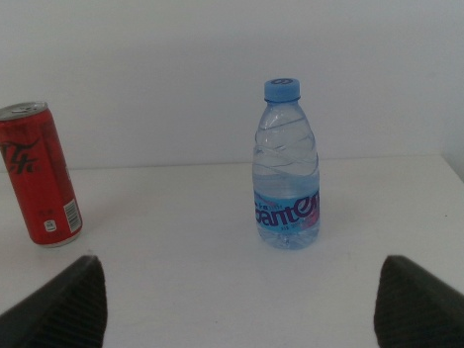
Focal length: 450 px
**how much to nudge the hand left or right for the red can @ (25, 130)
In mm, please. Positive means right.**
-189

**How far ahead along the tool axis is the red can from the TCP? In mm, please.**
309

